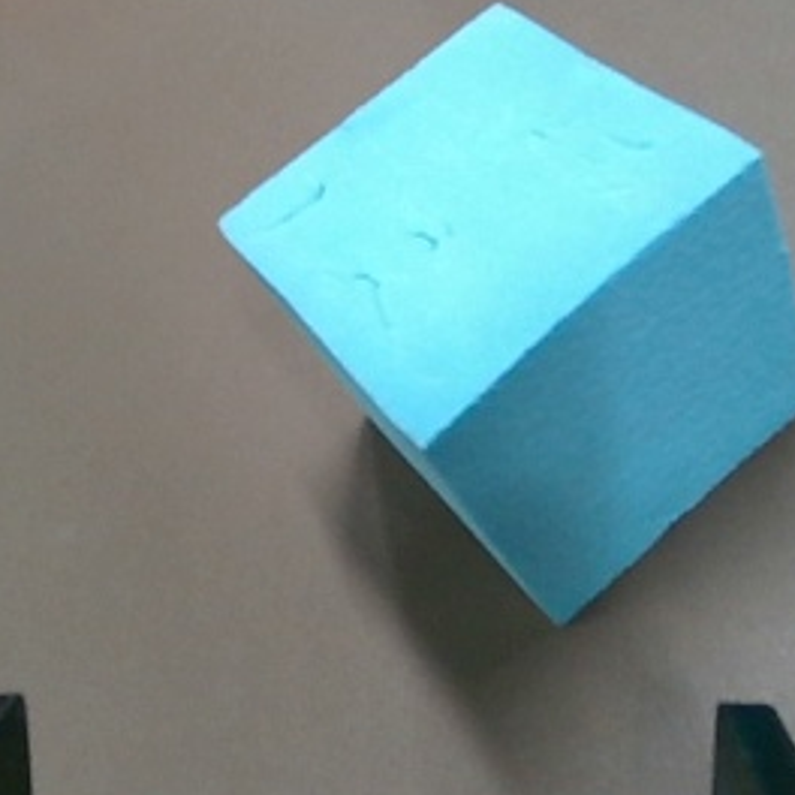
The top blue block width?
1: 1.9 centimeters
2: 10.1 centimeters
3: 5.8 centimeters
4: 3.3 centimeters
3
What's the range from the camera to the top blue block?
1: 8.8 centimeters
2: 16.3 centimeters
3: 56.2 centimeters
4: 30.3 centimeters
2
